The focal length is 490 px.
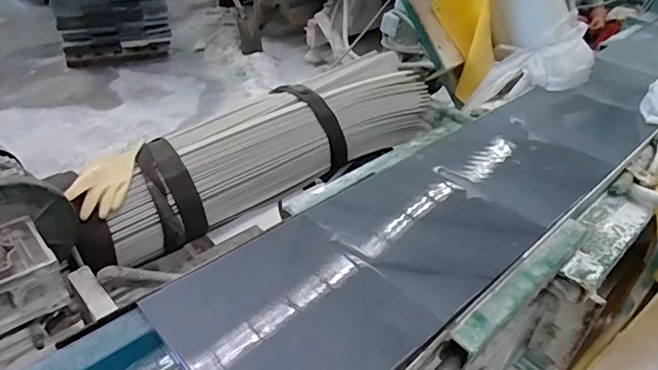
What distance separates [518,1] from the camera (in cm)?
135.9

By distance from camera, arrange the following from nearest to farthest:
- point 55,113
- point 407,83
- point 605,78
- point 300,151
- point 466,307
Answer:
point 466,307 < point 300,151 < point 407,83 < point 605,78 < point 55,113

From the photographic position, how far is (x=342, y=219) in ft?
2.927

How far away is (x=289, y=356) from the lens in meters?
0.625

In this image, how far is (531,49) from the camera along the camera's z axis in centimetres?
135.5

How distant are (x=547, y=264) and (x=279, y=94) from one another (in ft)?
2.389

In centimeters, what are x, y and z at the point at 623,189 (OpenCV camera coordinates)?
(63.0, 1.0, 103.9)

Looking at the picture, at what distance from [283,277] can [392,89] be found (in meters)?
0.671

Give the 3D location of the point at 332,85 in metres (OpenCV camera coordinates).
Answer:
(0.009, -0.252, 1.227)

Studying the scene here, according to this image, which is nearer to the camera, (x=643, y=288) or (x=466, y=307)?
(x=466, y=307)

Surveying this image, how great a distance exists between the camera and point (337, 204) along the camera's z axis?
891 millimetres

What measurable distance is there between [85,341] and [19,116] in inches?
83.17

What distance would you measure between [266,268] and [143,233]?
13.88 inches

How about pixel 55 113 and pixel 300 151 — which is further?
pixel 55 113

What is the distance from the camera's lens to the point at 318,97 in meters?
1.179

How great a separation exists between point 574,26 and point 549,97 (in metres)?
0.213

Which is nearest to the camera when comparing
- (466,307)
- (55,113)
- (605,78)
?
(466,307)

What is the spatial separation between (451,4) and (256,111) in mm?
675

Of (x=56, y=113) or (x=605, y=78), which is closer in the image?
(x=605, y=78)

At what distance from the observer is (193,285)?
2.274 ft

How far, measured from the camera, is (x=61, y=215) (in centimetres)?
74.9

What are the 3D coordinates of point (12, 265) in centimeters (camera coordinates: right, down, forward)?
(-40.8, 10.3, 62.6)

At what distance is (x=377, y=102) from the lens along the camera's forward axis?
1.206 m
